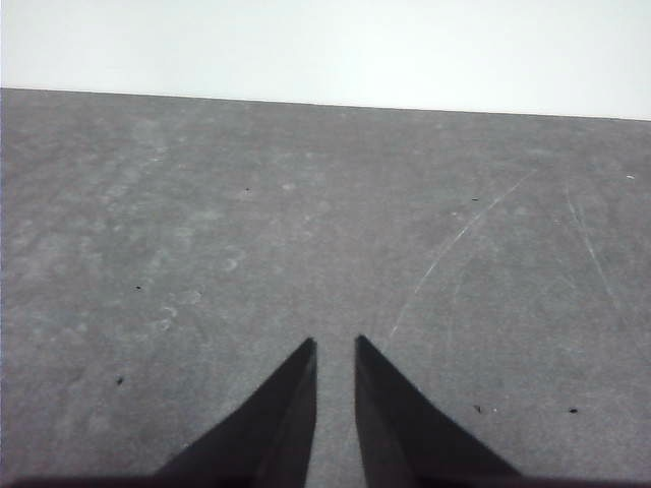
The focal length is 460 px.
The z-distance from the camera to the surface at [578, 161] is 55.7 centimetres.
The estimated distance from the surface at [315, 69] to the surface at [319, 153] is 18.5 centimetres.
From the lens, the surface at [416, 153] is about 55.5 centimetres away.
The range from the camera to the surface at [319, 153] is 54.1 centimetres.
